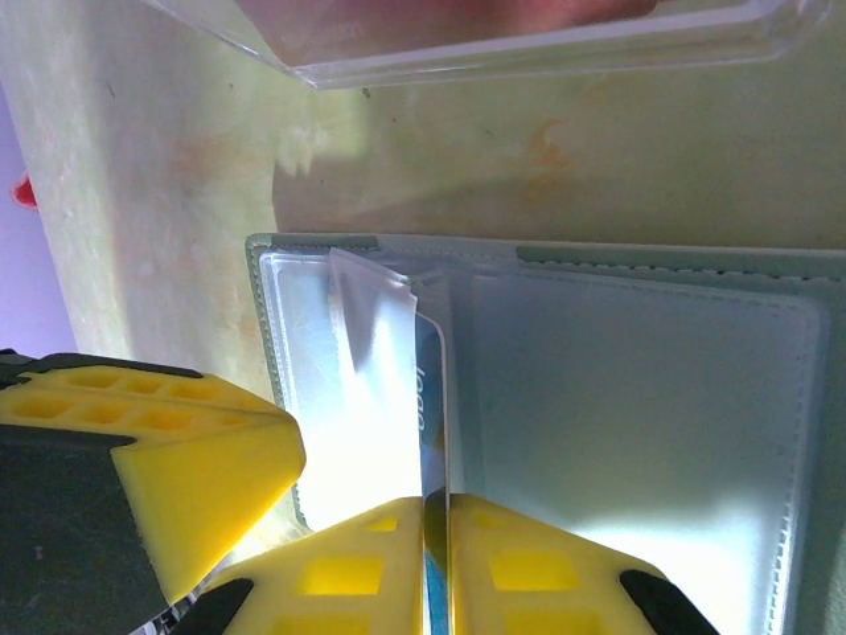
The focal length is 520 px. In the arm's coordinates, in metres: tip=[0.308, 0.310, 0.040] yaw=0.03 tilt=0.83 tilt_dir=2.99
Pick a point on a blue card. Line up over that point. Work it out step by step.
Blue card: pixel (431, 390)
Spot straight below the gripper: (518, 467)
Gap right in the picture ~ -0.006 m
Gap up in the picture ~ 0.022 m
Picture right, in the arm's axes = (cos(yaw), sin(yaw)) = (cos(0.03), sin(0.03)) = (1.000, 0.030)
Picture up, in the arm's axes = (-sin(yaw), cos(yaw)) = (-0.030, 1.000)
Move = gap right * picture right + gap up * picture up = -0.006 * (1.000, 0.030) + 0.022 * (-0.030, 1.000) = (-0.007, 0.022) m
Target = tip + move = (0.308, 0.310) + (-0.007, 0.022) = (0.301, 0.332) m
Distance to move = sqrt((-0.007)**2 + 0.022**2) = 0.023 m
Lined up before the move (within 0.02 m)? 0.023 >= 0.02, so no
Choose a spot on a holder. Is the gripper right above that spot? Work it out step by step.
Holder: pixel (661, 397)
Spot straight below the gripper: (518, 467)
Gap right in the picture ~ 0.027 m
Gap up in the picture ~ 0.024 m
Picture right, in the arm's axes = (cos(yaw), sin(yaw)) = (cos(0.03), sin(0.03)) = (1.000, 0.030)
Picture up, in the arm's axes = (-sin(yaw), cos(yaw)) = (-0.030, 1.000)
Move = gap right * picture right + gap up * picture up = 0.027 * (1.000, 0.030) + 0.024 * (-0.030, 1.000) = (0.026, 0.025) m
Target = tip + move = (0.308, 0.310) + (0.026, 0.025) = (0.334, 0.335) m
Distance to move = sqrt(0.026**2 + 0.025**2) = 0.036 m
Lined up (within 0.02 m)? 0.036 >= 0.02, so no
